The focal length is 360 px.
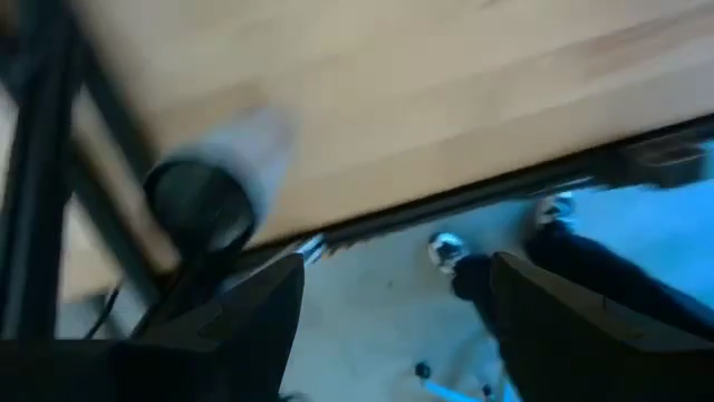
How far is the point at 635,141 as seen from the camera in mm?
325

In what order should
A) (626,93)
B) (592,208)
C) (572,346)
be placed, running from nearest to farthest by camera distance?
(572,346)
(626,93)
(592,208)

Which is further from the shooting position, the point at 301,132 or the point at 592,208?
the point at 592,208

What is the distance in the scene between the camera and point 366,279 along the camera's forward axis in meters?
0.933

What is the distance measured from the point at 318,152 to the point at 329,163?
0.047ft

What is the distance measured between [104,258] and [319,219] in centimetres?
21.5

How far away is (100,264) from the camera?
35.4 centimetres

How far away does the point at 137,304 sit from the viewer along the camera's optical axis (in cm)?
37.4

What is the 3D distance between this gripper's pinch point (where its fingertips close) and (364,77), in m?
0.224

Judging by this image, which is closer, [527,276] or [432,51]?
[527,276]

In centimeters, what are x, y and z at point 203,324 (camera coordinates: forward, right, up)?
(6.3, -2.8, -2.1)

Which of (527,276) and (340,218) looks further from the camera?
(340,218)

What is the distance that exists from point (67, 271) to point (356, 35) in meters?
0.359

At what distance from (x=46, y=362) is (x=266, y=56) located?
28.7 cm

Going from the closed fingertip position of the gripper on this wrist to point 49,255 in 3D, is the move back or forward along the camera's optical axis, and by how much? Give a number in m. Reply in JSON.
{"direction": "forward", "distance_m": 0.078}

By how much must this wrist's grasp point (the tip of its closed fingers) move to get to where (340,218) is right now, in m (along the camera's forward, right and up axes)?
(0.242, -0.029, 0.006)

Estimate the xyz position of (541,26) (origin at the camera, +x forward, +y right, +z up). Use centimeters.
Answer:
(28.6, 14.5, 14.3)

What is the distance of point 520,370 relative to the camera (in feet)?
0.291

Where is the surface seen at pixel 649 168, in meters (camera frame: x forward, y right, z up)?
(0.298, 0.242, 0.031)

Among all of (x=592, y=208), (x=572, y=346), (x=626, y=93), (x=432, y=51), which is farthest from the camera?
(x=592, y=208)

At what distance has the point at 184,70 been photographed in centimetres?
28.7

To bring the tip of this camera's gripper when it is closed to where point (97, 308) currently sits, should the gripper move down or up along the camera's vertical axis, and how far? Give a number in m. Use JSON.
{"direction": "down", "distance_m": 0.092}

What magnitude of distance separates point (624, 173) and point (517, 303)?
306mm

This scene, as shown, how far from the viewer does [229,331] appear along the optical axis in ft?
0.202

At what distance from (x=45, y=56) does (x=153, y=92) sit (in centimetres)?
7.3

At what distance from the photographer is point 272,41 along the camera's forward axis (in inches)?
11.08

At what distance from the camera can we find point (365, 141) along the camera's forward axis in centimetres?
31.9
